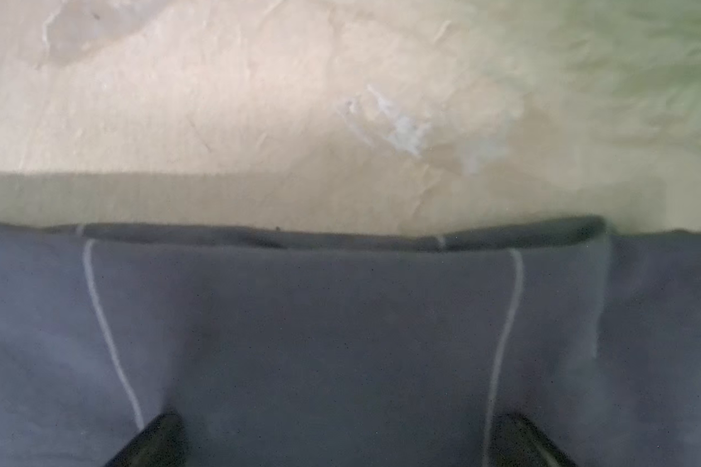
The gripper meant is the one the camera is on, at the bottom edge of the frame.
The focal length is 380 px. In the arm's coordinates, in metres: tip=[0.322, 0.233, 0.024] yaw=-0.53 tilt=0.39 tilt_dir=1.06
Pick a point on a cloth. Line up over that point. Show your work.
Cloth: pixel (339, 356)
Where the gripper would land: (341, 413)
Gap right in the image ≈ 0.000 m
Gap up in the image ≈ 0.020 m
Image right, in the arm's axes = (cos(yaw), sin(yaw)) = (cos(-0.53), sin(-0.53)) = (0.863, -0.506)
Image up, in the arm's axes = (-sin(yaw), cos(yaw)) = (0.506, 0.863)
Move = gap right × image right + gap up × image up = 0.000 × (0.863, -0.506) + 0.020 × (0.506, 0.863) = (0.010, 0.017) m
Target = tip + move = (0.322, 0.233) + (0.010, 0.017) = (0.332, 0.250) m
Distance to move = √(0.010² + 0.017²) = 0.01972 m
Lined up before moving (within 0.02 m)? 0.01972 < 0.02, so yes
